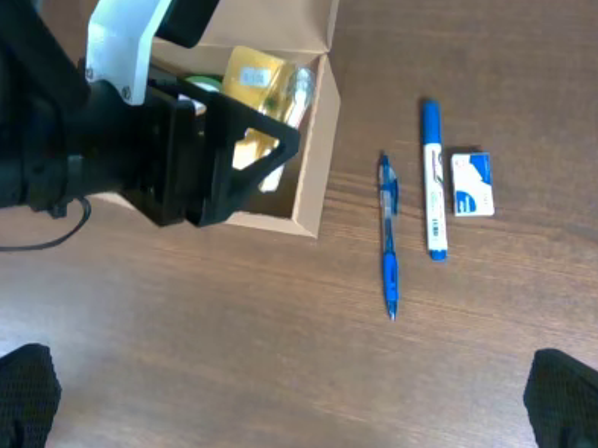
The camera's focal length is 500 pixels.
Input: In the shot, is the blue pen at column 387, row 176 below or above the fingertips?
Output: above
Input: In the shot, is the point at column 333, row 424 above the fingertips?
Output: nope
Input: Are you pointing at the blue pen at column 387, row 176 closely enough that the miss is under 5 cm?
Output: nope
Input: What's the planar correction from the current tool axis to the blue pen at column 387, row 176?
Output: right by 8.2 cm / down by 10.4 cm
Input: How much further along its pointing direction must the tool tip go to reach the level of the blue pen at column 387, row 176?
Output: roughly 33.8 cm
